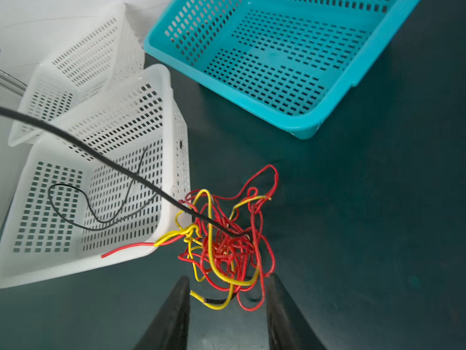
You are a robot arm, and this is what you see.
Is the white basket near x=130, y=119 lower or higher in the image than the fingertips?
higher
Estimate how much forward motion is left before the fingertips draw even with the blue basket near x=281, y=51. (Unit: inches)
approx. 14.1 inches
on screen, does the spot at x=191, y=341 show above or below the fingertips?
below
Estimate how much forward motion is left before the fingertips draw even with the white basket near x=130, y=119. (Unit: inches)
approx. 13.0 inches
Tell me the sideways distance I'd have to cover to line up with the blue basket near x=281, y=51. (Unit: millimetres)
right by 99 millimetres
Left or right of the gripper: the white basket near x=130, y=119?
left
